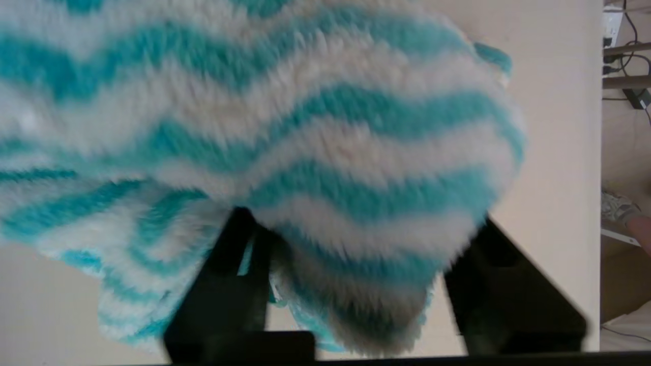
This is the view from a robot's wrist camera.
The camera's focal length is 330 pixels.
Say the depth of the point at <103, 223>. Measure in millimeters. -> 112
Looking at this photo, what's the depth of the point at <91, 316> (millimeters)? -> 170
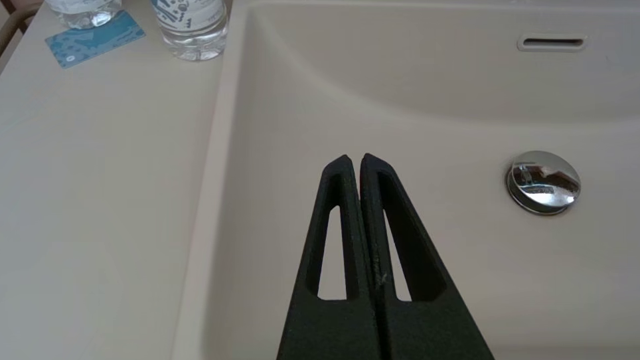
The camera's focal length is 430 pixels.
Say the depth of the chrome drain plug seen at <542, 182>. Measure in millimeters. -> 432
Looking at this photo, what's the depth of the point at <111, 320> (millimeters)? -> 302
